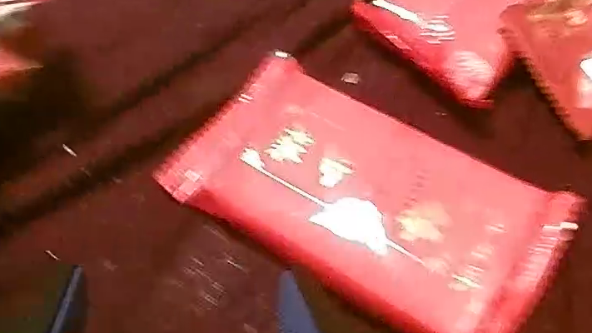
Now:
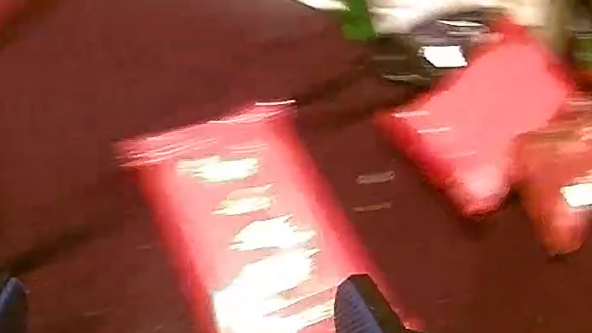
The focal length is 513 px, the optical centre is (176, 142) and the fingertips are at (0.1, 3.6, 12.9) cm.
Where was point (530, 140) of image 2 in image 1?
[523, 15]
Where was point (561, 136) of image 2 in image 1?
[557, 8]
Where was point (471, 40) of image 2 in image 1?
out of view
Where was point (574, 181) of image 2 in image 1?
[582, 54]
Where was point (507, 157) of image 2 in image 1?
[500, 36]
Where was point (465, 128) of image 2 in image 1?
[449, 11]
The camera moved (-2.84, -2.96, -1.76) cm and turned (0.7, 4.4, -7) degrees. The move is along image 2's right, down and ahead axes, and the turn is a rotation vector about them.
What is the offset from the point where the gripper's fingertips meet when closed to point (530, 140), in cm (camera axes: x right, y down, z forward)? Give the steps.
Match in image 1: (523, 15)
Lens distortion: too large to triangulate
Depth: about 18.2 cm
Right of the camera: about 15.2 cm
Down from the camera: about -0.1 cm
Offset = (right, down, depth) - fingertips = (15.2, -0.1, 18.2) - (0.1, 3.6, 12.9) = (15.1, -3.7, 5.3) cm
Between the fingers? no
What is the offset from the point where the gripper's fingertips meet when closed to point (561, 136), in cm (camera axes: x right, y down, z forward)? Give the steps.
Match in image 1: (557, 8)
Lens distortion: too large to triangulate
Depth: about 17.9 cm
Right of the camera: about 16.9 cm
Down from the camera: about -0.2 cm
Offset = (right, down, depth) - fingertips = (16.9, -0.2, 17.9) - (0.1, 3.6, 12.9) = (16.8, -3.8, 5.0) cm
Between the fingers? no
